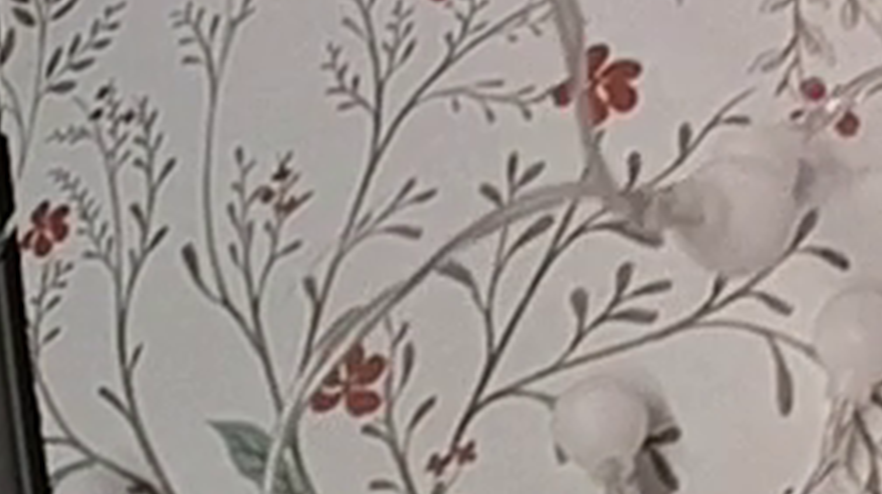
To get to the white ball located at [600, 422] in this view, which way must the small white bulb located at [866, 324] slide, left or right?
A: left
B: right
A
Judging by the image, which way, down or up, should the small white bulb go to reach the white ball?
A: up
B: down
B
Quick one: the white ball wider than 3.2 cm?
A: No
B: Yes
A
